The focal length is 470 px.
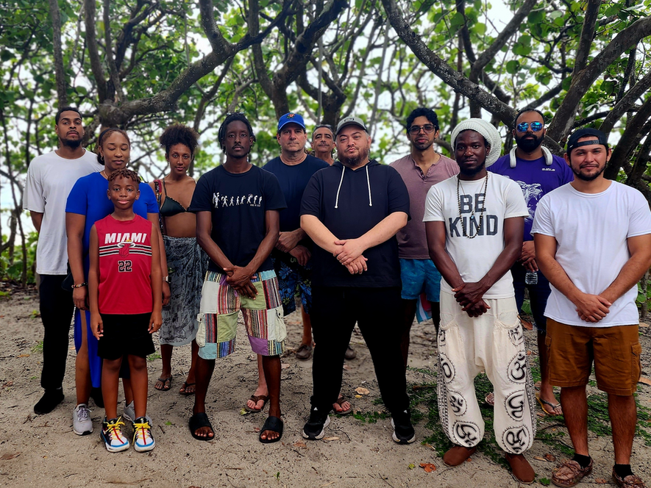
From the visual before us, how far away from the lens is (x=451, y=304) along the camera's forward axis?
2.90 meters

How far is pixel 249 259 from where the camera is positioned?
3351 mm

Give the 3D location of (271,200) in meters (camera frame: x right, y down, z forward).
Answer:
(-0.39, -0.31, 3.37)

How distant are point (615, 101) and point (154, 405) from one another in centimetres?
607

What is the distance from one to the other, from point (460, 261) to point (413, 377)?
6.12 ft

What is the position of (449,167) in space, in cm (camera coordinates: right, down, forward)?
(98, -61, 368)

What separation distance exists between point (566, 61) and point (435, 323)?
5123mm

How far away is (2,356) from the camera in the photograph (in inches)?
200

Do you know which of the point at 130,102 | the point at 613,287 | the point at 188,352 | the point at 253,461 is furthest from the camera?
the point at 130,102

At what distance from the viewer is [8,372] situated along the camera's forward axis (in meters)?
4.61

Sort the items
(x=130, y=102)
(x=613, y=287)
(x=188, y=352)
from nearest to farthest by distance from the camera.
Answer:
(x=613, y=287) < (x=188, y=352) < (x=130, y=102)

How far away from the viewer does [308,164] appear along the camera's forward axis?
13.2 ft

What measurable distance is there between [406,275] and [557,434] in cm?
153

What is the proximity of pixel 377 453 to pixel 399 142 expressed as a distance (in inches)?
368

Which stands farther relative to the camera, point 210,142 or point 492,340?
point 210,142

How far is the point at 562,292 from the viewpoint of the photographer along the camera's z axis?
272cm

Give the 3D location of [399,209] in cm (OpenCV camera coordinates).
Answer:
(50, -23, 315)

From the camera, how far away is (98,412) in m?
3.63

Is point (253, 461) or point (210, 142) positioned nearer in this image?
point (253, 461)

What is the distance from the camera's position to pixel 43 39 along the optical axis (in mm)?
7281

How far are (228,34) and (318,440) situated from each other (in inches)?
283

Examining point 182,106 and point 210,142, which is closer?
point 182,106

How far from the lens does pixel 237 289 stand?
3.31 metres
